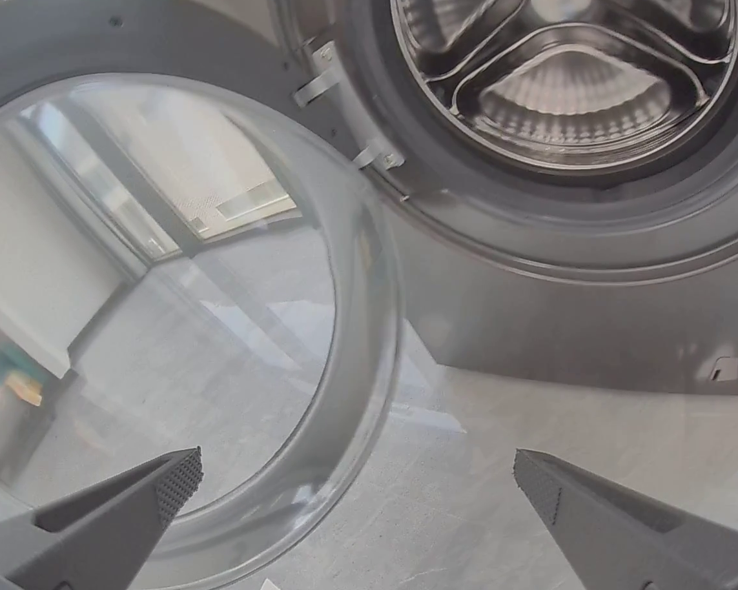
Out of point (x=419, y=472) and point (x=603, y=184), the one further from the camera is point (x=419, y=472).
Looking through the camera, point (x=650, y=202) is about 9 inches away.
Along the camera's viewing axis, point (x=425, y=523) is 17 inches out.
